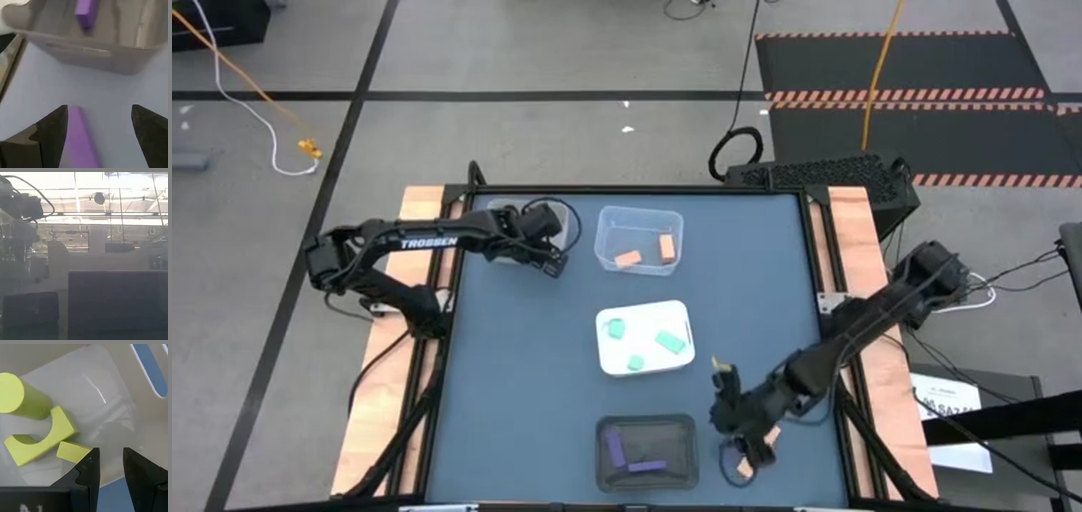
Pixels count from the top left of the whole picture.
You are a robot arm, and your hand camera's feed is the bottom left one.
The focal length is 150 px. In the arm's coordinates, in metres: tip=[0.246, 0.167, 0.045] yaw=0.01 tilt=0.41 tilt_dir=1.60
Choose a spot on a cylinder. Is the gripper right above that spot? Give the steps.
Cylinder: at (11, 395)
Going straight down, the gripper lands at: (106, 450)
Error right in the image ~ -0.076 m
Error up in the image ~ 0.046 m
Image right, in the arm's axes = (cos(yaw), sin(yaw)) = (cos(0.01), sin(0.01)) = (1.000, 0.010)
Image up, in the arm's axes = (-sin(yaw), cos(yaw)) = (-0.010, 1.000)
Move = error right * image right + error up * image up = -0.076 * (1.000, 0.010) + 0.046 * (-0.010, 1.000) = (-0.076, 0.045) m
New position = tip + move = (0.246, 0.167) + (-0.076, 0.045) = (0.170, 0.212) m
Distance to move = sqrt((-0.076)**2 + 0.045**2) = 0.088 m
Lined up (within 0.02 m)? 0.088 >= 0.02, so no
